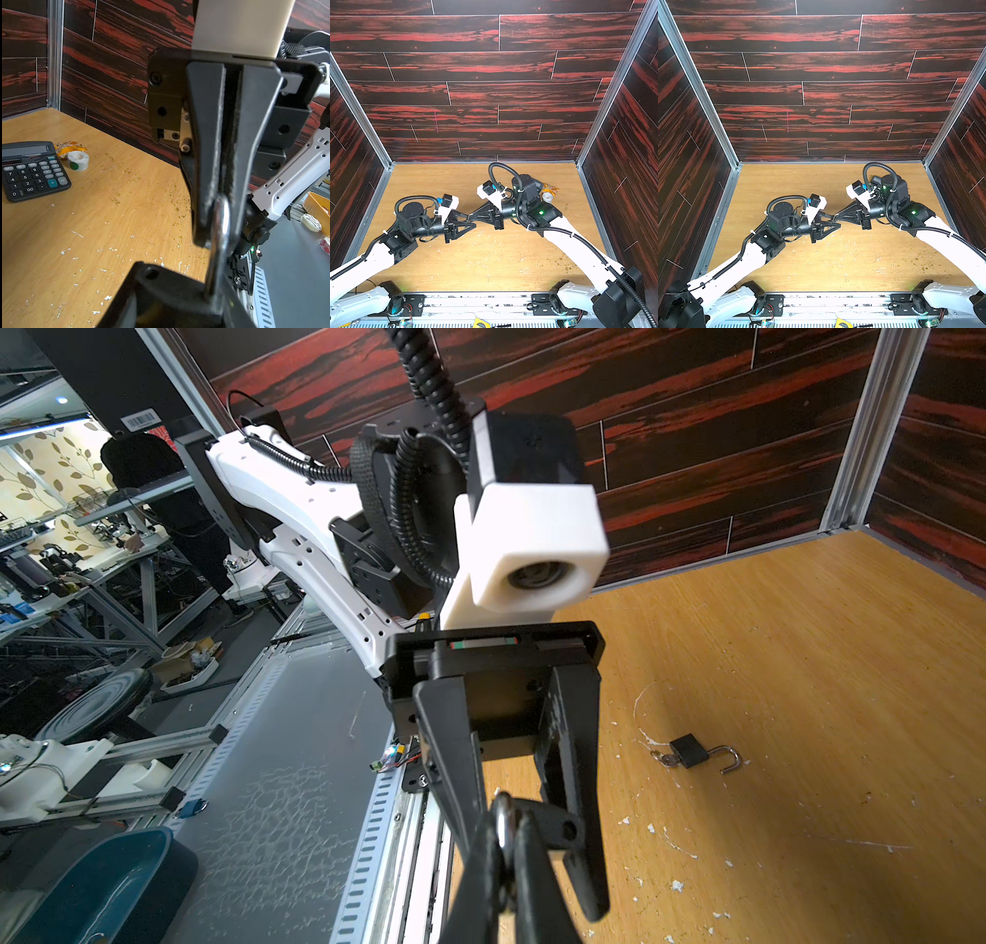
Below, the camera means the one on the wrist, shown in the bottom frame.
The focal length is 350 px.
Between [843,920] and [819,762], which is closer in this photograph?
[843,920]

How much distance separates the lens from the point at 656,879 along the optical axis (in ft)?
1.10

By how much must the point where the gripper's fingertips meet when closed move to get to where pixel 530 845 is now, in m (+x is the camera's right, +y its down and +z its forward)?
(0.007, -0.006, -0.018)

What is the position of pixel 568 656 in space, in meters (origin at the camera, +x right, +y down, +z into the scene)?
(0.029, 0.010, 0.153)

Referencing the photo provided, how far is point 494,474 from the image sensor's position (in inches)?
3.28

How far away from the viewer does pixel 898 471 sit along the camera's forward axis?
55.0 centimetres

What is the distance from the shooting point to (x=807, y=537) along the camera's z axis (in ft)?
2.05

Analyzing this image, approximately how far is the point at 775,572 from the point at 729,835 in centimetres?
43.6

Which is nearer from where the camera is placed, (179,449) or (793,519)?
(179,449)

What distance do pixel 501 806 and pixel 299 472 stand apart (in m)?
0.30

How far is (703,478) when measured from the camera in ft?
2.05

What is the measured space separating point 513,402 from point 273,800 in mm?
696

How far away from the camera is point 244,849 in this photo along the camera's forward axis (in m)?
0.48

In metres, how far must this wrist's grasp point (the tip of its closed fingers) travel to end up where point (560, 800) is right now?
0.07

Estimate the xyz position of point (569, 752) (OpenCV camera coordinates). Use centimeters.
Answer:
(2.5, 4.3, 13.2)

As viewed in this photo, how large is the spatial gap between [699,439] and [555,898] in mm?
706

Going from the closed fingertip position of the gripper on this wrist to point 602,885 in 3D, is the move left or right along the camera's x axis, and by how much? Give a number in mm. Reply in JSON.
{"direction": "right", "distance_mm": 34}

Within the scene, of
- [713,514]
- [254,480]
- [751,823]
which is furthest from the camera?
[713,514]

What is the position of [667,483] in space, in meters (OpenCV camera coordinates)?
(0.297, -0.255, 0.629)

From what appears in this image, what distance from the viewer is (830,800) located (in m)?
0.34

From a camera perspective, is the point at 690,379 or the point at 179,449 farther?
the point at 690,379

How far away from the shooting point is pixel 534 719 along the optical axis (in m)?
0.17

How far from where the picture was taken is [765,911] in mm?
297

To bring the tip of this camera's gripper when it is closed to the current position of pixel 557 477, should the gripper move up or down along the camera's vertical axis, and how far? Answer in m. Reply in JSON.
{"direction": "up", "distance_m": 0.088}

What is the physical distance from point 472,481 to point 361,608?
35.4cm

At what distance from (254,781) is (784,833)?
2.372ft

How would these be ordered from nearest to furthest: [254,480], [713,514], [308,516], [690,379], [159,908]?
[308,516]
[254,480]
[159,908]
[690,379]
[713,514]
